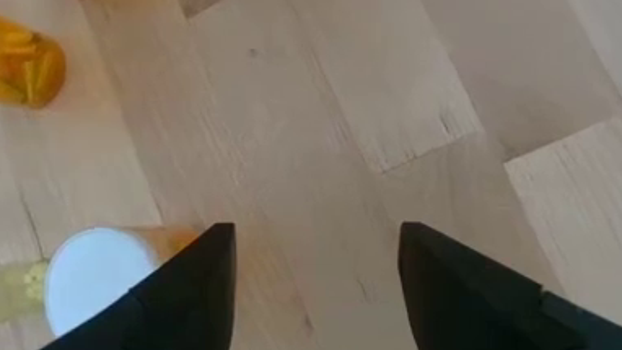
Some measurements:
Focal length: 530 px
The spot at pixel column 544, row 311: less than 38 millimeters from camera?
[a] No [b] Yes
a
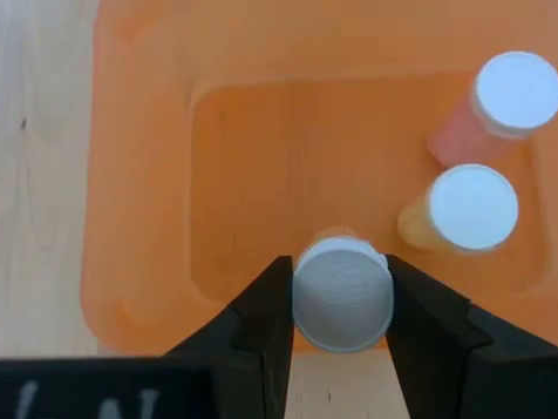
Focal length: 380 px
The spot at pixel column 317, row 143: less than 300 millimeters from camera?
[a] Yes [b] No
a
